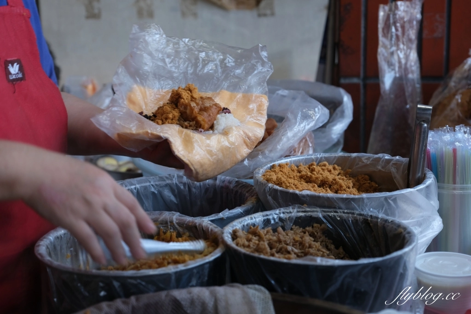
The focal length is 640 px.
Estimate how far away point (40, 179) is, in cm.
63.5
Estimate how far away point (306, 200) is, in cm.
83.1
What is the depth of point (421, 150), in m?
0.872
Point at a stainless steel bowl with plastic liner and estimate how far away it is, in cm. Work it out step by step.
Pixel: (379, 202)
Opposite edges: (255, 174), (437, 204)
Apparent span = sqrt((437 - 255)^2 + (204 - 174)^2) = 184 px
Real span: about 24.0 cm
Depth = focal length * real span / apparent span = 640 * 24.0 / 184 = 83.5 cm
